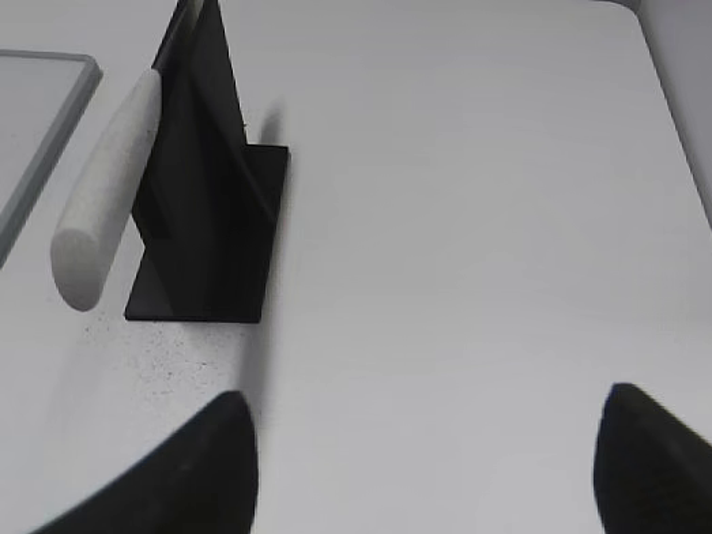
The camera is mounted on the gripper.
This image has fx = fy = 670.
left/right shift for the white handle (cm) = 12.4 left
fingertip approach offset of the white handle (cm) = 13.9
